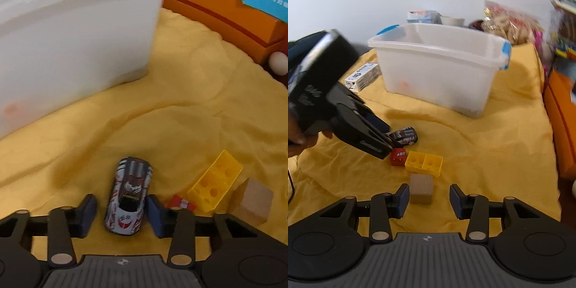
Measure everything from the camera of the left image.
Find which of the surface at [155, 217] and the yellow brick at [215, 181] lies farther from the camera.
The yellow brick at [215, 181]
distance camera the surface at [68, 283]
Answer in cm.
4.3 cm
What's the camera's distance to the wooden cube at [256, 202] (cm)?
13.9 cm
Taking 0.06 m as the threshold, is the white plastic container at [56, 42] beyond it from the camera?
Yes
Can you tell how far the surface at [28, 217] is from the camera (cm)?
8.4 cm
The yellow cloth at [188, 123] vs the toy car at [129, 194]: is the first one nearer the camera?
No
